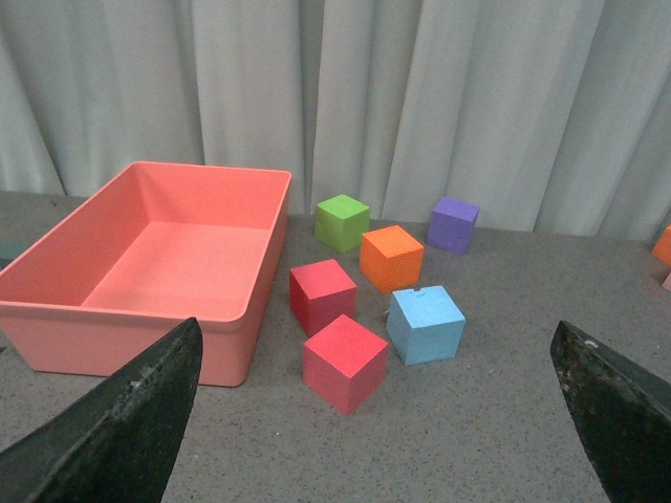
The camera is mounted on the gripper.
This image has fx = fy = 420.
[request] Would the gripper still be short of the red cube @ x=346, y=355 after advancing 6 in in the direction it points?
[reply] yes
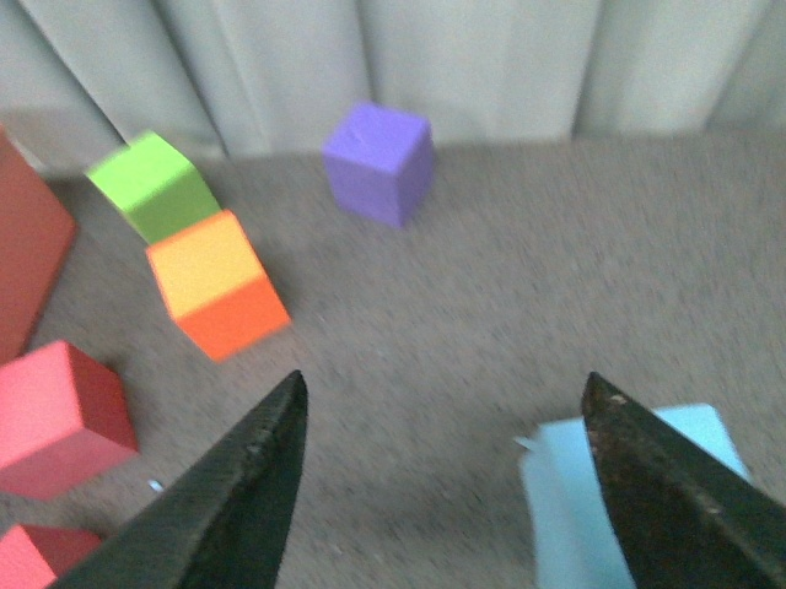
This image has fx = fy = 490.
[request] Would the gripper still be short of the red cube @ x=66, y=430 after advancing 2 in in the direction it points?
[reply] yes
